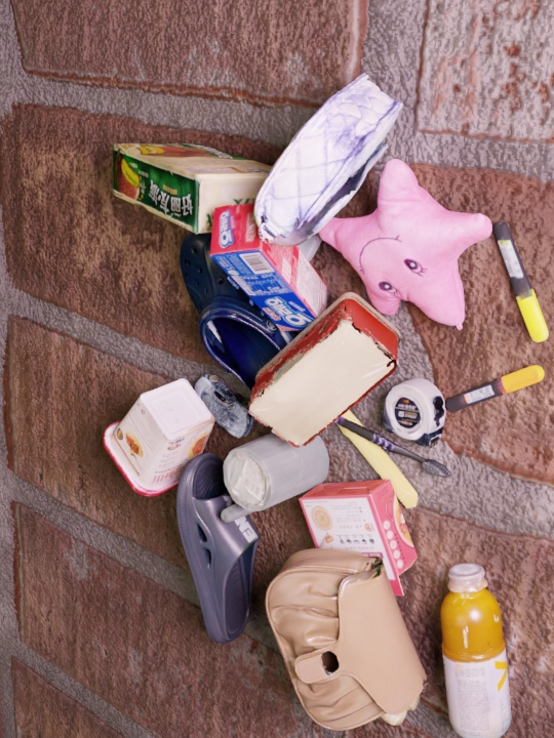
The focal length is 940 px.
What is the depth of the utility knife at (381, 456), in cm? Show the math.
Edge pixels: (343, 416), (417, 506)
Actual span parallel to the image plane ≈ 13.3 cm
Span in pixels = √((417 - 343)² + (506 - 416)²) = 117 px
Distance = focal length × actual span / span in pixels = 940 × 13.3 / 117 = 106.9 cm
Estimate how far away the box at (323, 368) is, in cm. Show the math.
Edge pixels: (265, 426), (384, 318)
Actual span parallel to the image plane ≈ 17.4 cm
Span in pixels = √((384 - 265)² + (426 - 318)²) = 161 px
Distance = focal length × actual span / span in pixels = 940 × 17.4 / 161 = 101.6 cm
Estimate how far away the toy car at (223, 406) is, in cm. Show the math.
Edge pixels: (205, 374), (246, 435)
Actual span parallel to the image plane ≈ 9.6 cm
Span in pixels = √((246 - 205)² + (435 - 374)²) = 73 px
Distance = focal length × actual span / span in pixels = 940 × 9.6 / 73 = 123.6 cm
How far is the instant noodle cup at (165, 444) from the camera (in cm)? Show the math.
Edge pixels: (117, 468), (206, 406)
Actual span parallel to the image plane ≈ 14.1 cm
Span in pixels = √((206 - 117)² + (468 - 406)²) = 108 px
Distance = focal length × actual span / span in pixels = 940 × 14.1 / 108 = 122.7 cm
